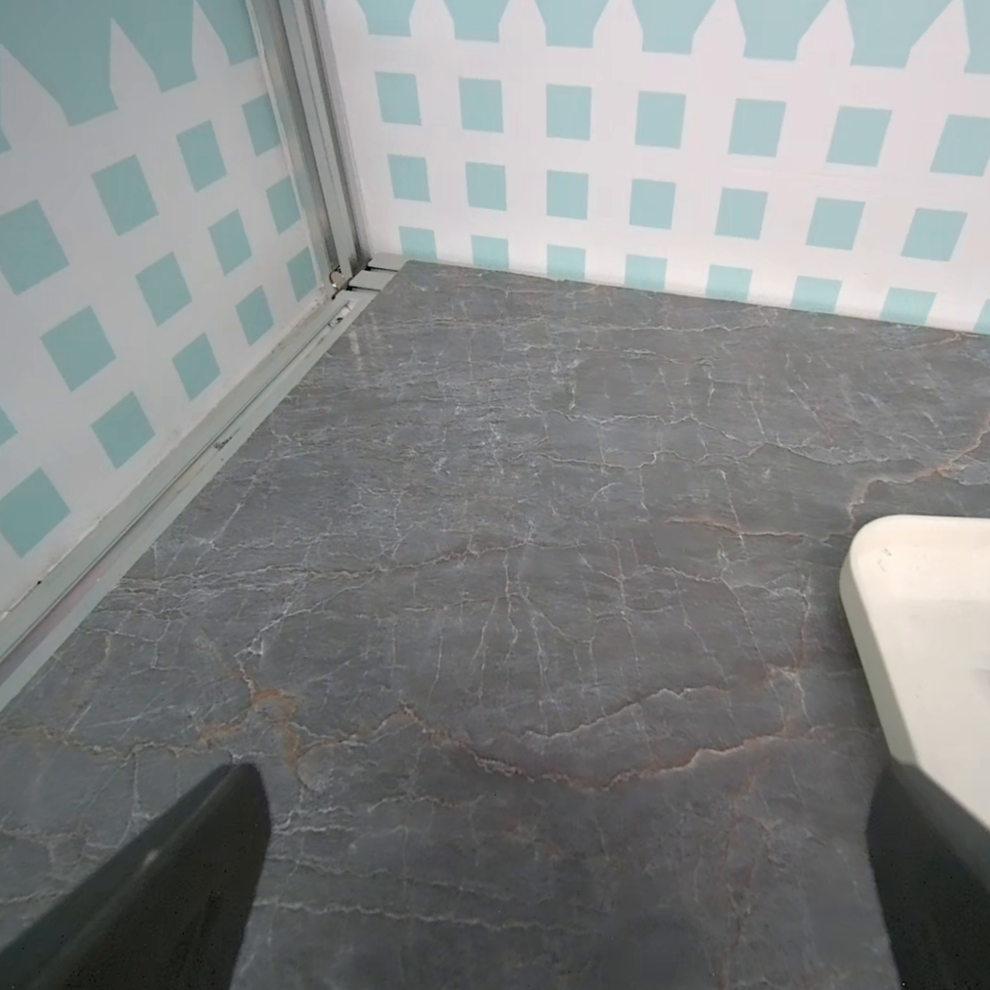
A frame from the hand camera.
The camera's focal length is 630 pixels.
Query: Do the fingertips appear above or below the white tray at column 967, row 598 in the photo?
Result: below
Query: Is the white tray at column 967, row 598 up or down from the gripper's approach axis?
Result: down
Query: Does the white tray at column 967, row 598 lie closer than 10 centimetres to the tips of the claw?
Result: no
